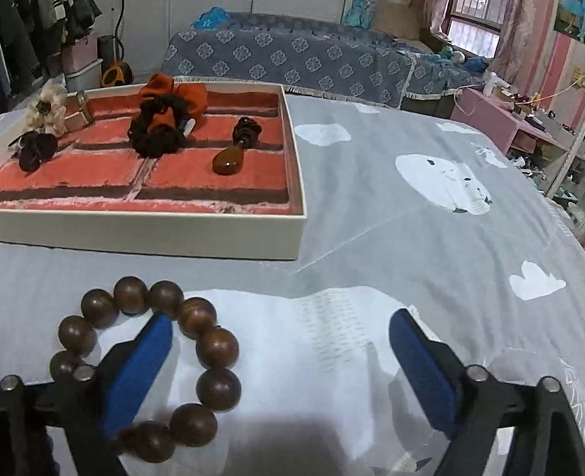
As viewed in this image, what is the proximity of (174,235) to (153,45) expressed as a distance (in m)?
3.558

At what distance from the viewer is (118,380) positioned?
64 millimetres

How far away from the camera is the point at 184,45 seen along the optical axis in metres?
1.127

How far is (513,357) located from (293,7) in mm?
3546

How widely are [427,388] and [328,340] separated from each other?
0.073 metres

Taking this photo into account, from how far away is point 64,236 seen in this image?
0.148 metres

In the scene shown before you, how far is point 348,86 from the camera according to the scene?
1.418 meters

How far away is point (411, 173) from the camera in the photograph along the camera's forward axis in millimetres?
265

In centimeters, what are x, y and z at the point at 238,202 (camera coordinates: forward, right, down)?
(21.0, -3.8, -2.5)

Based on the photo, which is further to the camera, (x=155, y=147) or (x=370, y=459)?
(x=155, y=147)

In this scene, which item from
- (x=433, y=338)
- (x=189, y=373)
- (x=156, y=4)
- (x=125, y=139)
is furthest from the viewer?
(x=156, y=4)

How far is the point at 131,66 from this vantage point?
8.687 ft

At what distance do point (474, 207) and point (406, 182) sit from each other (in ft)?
0.236

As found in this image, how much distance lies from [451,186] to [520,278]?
0.116 meters

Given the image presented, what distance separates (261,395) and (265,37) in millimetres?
1481

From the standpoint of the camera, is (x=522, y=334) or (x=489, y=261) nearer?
(x=522, y=334)

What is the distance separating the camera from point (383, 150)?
29.1 centimetres

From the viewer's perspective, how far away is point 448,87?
1450mm

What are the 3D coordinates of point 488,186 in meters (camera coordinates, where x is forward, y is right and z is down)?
(0.276, 0.218, -0.054)

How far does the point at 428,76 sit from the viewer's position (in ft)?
4.611

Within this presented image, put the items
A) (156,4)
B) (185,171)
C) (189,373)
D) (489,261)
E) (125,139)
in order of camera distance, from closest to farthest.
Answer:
(189,373), (489,261), (185,171), (125,139), (156,4)

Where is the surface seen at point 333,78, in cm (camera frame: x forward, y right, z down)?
(137.6, 22.1, -82.3)

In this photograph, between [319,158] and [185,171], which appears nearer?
[185,171]
